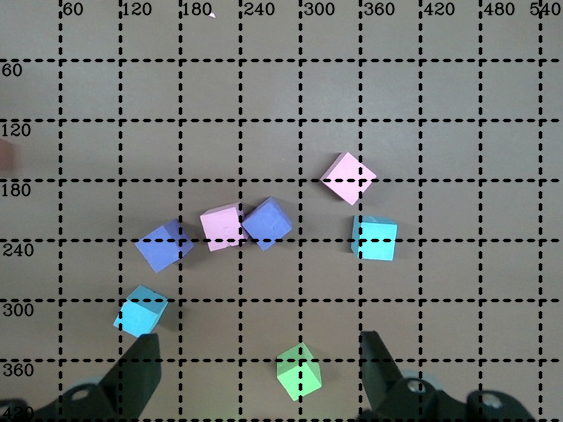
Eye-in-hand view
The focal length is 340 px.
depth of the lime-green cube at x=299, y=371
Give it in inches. 23.6 inches.
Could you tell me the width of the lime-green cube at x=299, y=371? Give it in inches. 3.1 inches.
